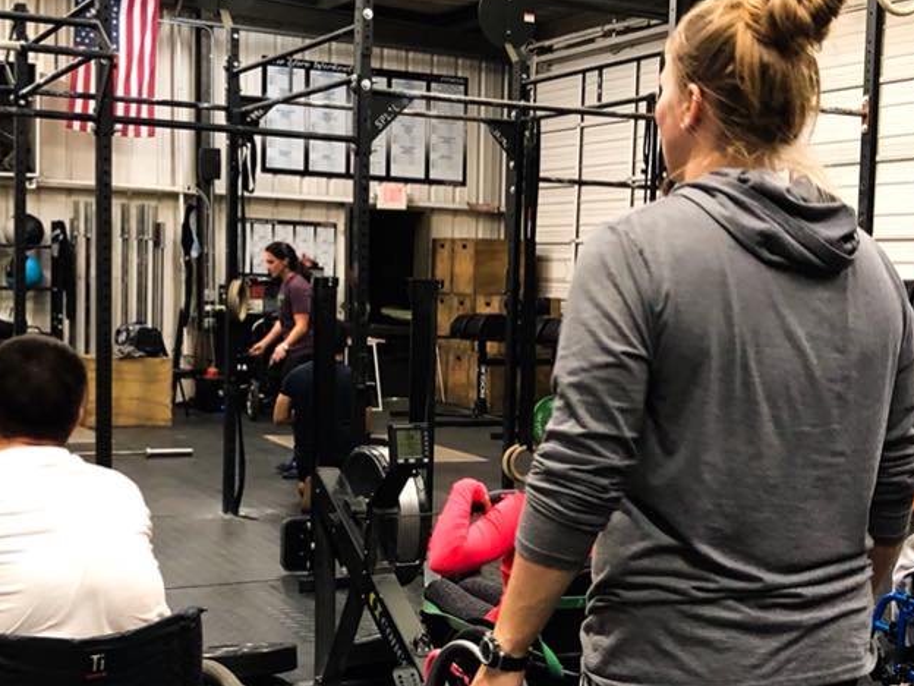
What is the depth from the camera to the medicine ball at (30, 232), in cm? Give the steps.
Edge pixels: (5, 232), (45, 232)
Real span parallel to the image plane ≈ 32.4 cm
Span in pixels = 45 - 5 = 40 px
Focal length ≈ 1320 px
Depth = focal length × real span / span in pixels = 1320 × 32.4 / 40 = 1069.2 cm
